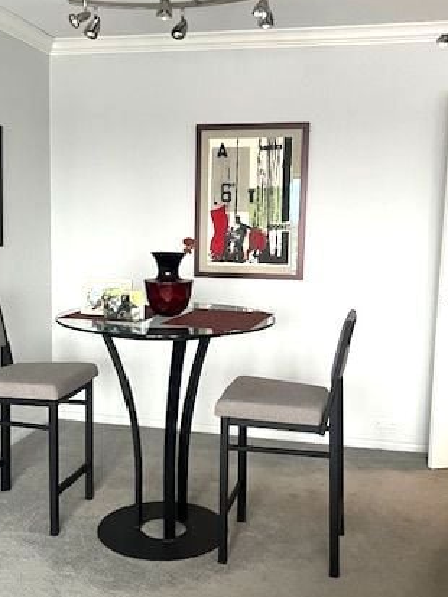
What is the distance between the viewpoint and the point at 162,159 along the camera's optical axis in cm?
428

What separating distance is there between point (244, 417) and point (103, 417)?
2.04 meters

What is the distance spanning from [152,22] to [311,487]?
2.56m

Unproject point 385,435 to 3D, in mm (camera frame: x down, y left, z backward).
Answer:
(803, -939, -4225)

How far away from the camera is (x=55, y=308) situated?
14.8 feet

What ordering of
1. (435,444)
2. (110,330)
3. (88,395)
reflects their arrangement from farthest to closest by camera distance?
(435,444)
(88,395)
(110,330)

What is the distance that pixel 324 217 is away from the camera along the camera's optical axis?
415 cm

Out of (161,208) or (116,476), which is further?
(161,208)

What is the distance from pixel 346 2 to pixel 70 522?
2.77m

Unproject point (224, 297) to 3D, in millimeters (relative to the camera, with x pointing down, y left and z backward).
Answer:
(-8, -2, -4292)

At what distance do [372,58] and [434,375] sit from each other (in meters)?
1.77

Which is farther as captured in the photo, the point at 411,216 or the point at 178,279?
the point at 411,216

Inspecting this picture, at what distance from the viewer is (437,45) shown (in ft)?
13.0

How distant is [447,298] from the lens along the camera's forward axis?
383 cm

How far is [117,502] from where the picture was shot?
10.8ft

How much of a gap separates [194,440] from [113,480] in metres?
0.82

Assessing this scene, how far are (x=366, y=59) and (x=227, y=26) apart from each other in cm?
79

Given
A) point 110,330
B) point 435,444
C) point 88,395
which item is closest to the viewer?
point 110,330

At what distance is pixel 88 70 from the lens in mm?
4305

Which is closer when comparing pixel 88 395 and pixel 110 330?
pixel 110 330

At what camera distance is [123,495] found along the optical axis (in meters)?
3.39

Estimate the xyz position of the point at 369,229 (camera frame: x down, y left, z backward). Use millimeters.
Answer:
(-394, -823, -4119)

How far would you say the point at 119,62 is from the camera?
4.27m
